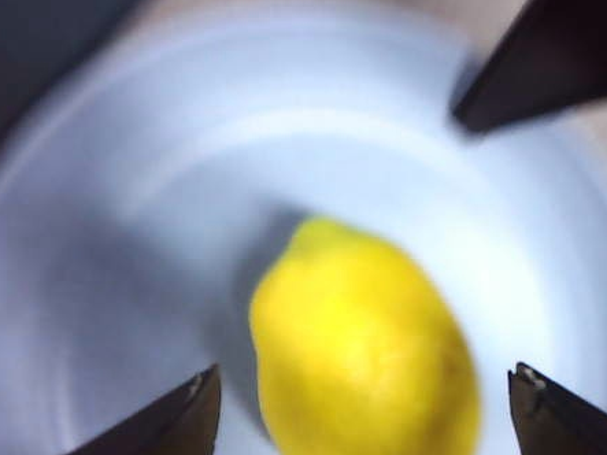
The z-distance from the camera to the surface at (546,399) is 10.7 cm.
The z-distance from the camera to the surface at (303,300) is 17.0 cm.
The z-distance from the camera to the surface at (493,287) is 24.3 cm.
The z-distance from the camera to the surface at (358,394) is 15.7 cm.
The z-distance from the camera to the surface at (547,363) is 24.2 cm.
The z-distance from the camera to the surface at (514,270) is 24.9 cm.
